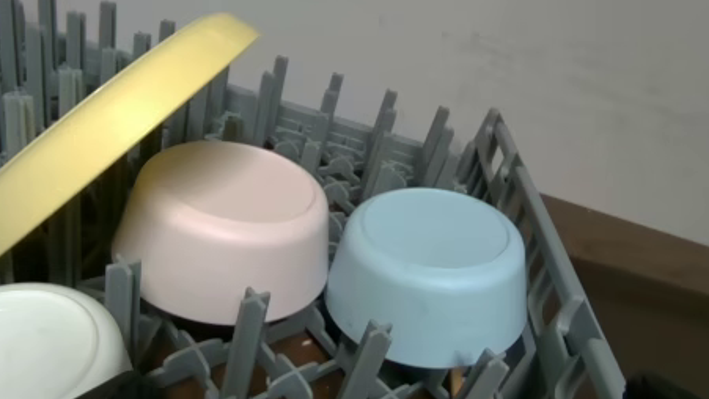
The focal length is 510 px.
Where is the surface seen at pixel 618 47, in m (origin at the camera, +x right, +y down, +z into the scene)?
(0.285, -0.163, 0.538)

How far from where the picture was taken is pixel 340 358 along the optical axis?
283 millimetres

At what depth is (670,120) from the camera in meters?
0.56

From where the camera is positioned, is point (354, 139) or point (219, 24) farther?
point (354, 139)

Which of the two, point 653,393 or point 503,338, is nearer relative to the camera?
point 653,393

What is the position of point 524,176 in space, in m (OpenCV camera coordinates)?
(0.130, -0.017, 0.383)

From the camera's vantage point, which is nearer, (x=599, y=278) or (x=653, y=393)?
(x=653, y=393)

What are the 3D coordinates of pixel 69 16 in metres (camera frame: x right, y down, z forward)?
(-0.251, -0.162, 0.469)

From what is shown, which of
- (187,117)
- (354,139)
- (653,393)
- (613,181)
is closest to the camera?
(653,393)

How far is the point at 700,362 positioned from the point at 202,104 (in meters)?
0.49

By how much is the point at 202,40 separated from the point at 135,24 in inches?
16.66

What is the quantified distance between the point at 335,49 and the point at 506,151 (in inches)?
9.47

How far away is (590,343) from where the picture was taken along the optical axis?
23.1 centimetres

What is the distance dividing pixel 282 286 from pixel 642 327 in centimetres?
34.5

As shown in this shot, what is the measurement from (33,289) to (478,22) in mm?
494

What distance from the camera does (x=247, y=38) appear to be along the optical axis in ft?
0.78

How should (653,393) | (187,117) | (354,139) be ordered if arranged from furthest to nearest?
1. (354,139)
2. (187,117)
3. (653,393)

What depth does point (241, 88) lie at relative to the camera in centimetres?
56.6

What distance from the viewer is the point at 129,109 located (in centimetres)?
19.3

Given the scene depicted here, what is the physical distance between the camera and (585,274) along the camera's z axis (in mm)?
474

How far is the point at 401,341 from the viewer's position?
0.25 m

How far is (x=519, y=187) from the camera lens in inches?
14.91

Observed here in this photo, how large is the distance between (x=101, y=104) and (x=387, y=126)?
15.05 inches
